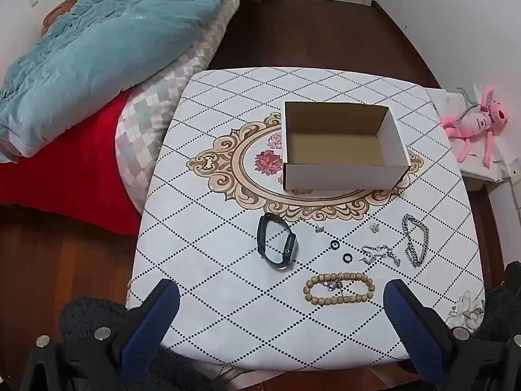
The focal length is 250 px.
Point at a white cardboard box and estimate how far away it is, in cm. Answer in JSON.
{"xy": [337, 146], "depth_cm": 40.6}
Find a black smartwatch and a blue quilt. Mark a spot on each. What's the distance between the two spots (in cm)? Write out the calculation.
Black smartwatch: at (269, 217), depth ≈ 35.6 cm
Blue quilt: at (112, 40), depth ≈ 34.2 cm
Difference in the image plane ≈ 49.7 cm
Depth difference = 35.6 − 34.2 = 1.4 cm
Straight-line distance = √(difference in the image plane² + depth difference²) = √(49.7² + 1.4²) = 49.7 cm
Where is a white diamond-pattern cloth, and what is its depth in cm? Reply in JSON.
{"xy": [245, 314], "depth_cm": 30.2}
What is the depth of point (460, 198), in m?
0.370
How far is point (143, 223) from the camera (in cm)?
35.1
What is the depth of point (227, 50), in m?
1.265
